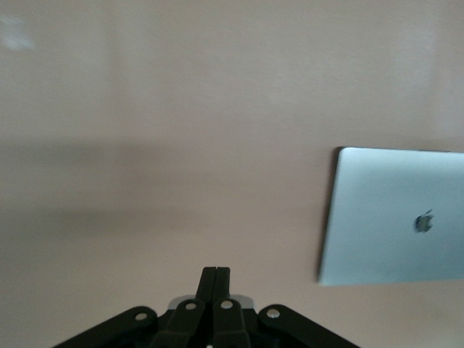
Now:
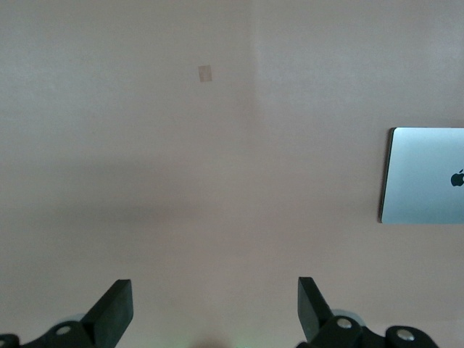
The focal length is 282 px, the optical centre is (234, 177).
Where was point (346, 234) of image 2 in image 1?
[269, 300]
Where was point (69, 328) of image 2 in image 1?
on the gripper
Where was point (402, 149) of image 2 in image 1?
[352, 180]
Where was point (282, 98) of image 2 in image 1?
[166, 90]
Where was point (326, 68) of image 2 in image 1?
[239, 46]
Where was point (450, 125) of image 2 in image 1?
[417, 148]
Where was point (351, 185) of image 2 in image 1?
[278, 231]
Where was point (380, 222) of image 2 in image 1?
[318, 282]
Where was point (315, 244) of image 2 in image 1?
hidden
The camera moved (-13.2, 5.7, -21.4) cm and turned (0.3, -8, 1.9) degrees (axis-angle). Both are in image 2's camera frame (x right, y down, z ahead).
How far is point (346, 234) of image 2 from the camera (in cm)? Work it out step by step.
Match in image 1: (269, 300)
Lens distortion: small
With the camera's turn undone = (269, 300) rotated by (-0.3, 8, -1.9) degrees = (314, 303)
Shift in y = 303 - 234 = 69 px
Pixels from centre = 303 - 177 = 126 px
Depth = (focal length × move down - pixels from centre × move ahead) / shift = (282 × 5.7 - 126 × (-21.4)) / 69 = (1607.4 - (-2696.4)) / 69 = 4303.8 / 69 = 62.4 cm
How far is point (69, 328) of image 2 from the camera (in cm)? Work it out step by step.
Match in image 1: it moves with the camera, so can't triangulate
Estimated depth ≈ 10.3 cm
